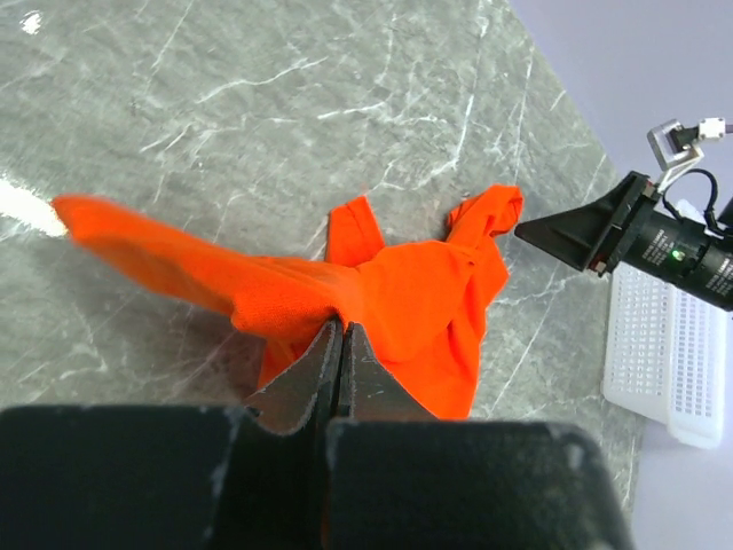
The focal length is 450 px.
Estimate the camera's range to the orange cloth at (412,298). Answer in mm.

Approx. 378 mm

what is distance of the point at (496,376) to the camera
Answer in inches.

Approx. 20.6 in

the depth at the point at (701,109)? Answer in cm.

Approx. 62.2 cm

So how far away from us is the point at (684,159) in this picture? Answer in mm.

Approx. 406 mm

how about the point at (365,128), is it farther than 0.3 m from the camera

Yes

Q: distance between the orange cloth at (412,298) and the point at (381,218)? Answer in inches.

Approx. 3.5 in

